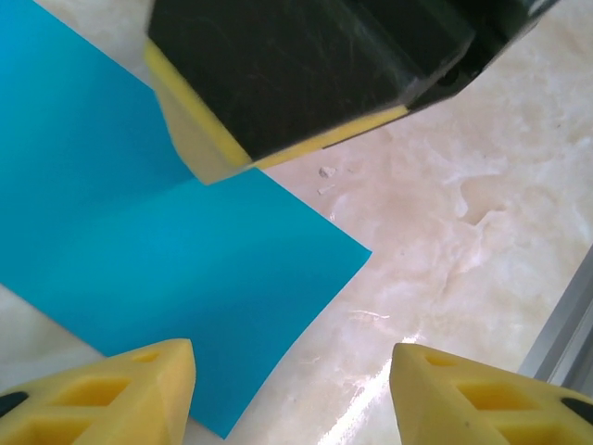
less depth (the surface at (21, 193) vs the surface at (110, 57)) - the surface at (21, 193)
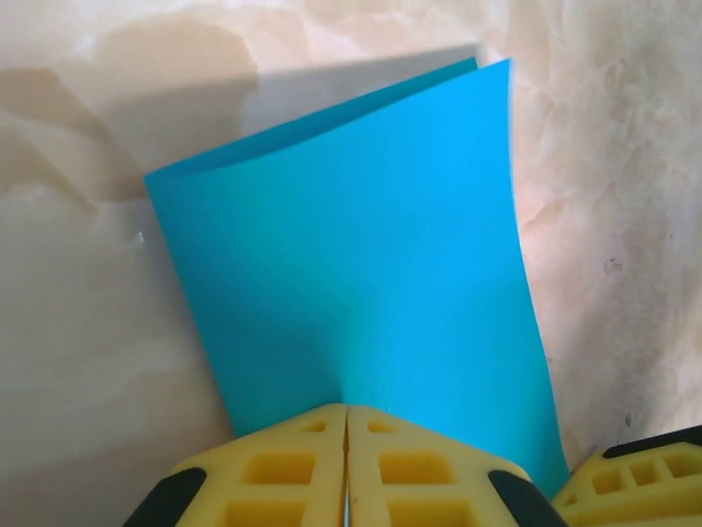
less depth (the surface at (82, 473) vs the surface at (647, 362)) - the surface at (82, 473)
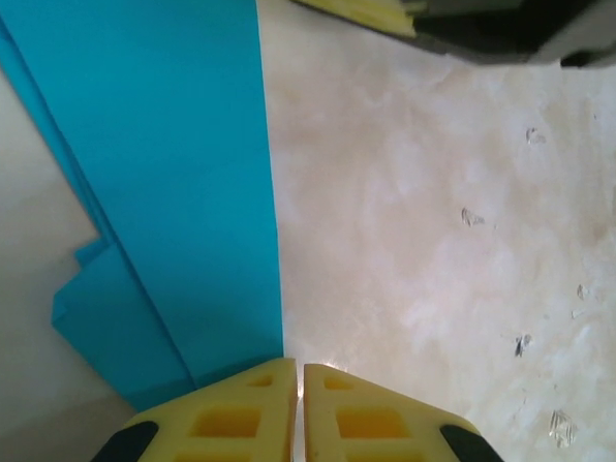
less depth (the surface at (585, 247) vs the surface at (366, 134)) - the surface at (366, 134)
